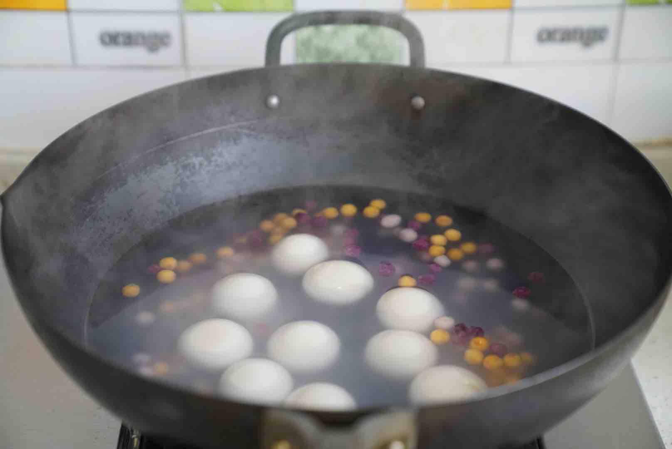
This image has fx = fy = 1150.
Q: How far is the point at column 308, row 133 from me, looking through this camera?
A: About 74.1 cm.
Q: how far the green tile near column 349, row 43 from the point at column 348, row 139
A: About 7.2 cm.
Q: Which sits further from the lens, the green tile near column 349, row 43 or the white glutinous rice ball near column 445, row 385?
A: The green tile.
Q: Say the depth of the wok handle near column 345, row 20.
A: About 68.9 cm.
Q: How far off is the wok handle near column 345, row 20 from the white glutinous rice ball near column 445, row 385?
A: About 23.4 cm.
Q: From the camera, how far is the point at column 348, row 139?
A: About 74.5 cm.
